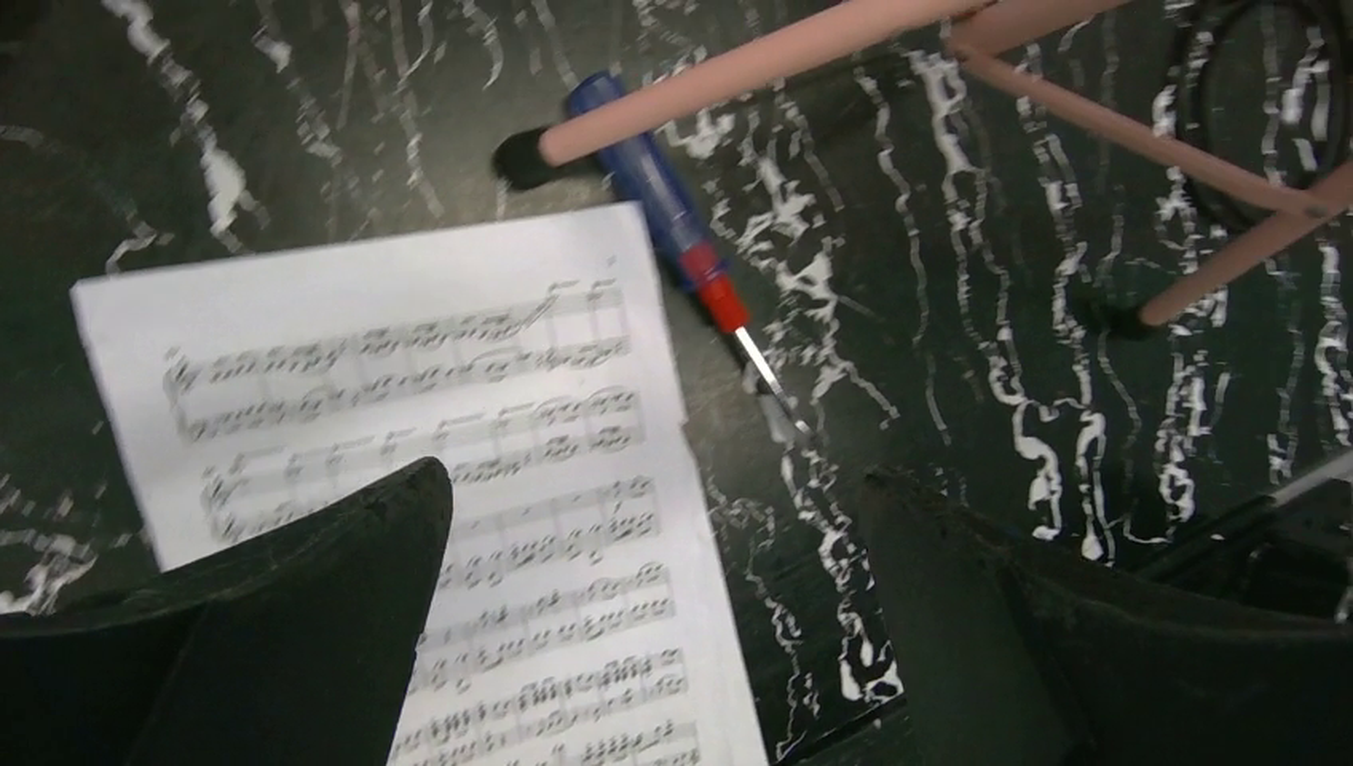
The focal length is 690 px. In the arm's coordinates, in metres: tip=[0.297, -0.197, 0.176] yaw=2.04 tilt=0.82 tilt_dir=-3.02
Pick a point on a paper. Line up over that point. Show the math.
Paper: at (302, 367)
Where the gripper would land: (531, 390)
Error right in the image ≈ -0.088 m
Error up in the image ≈ 0.012 m
Image right, in the arm's axes = (cos(yaw), sin(yaw)) = (cos(2.04), sin(2.04)) = (-0.452, 0.892)
Image up, in the arm's axes = (-sin(yaw), cos(yaw)) = (-0.892, -0.452)
Move = error right * image right + error up * image up = -0.088 * (-0.452, 0.892) + 0.012 * (-0.892, -0.452) = (0.029, -0.084) m
New position = tip + move = (0.297, -0.197) + (0.029, -0.084) = (0.326, -0.281) m
Distance to move = sqrt(0.029^2 + (-0.084)^2) = 0.089 m
Already lined up (within 0.02 m)? 0.089 >= 0.02, so no
